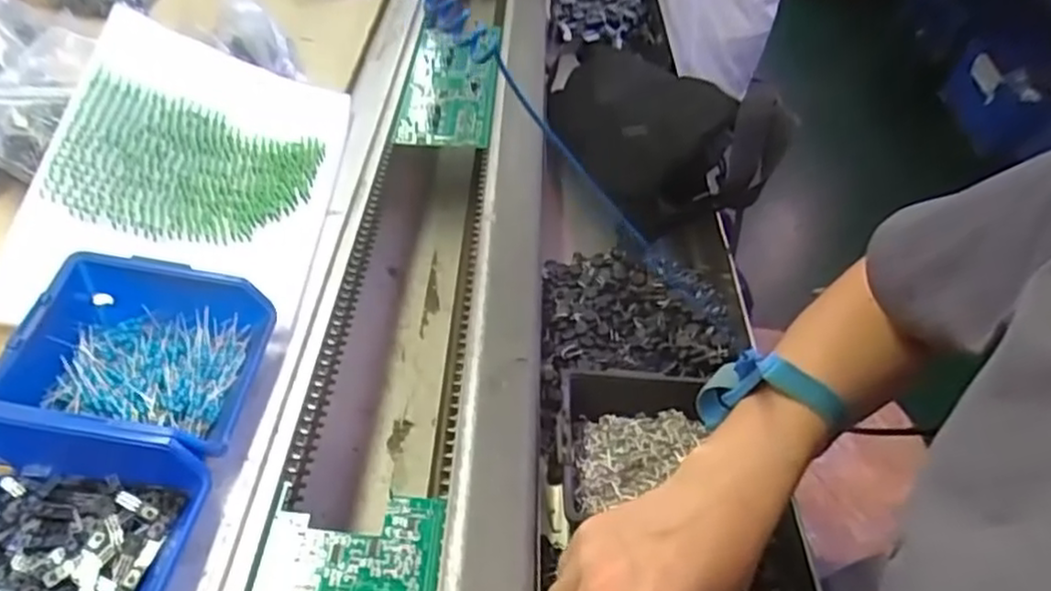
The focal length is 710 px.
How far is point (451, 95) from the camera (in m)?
0.753
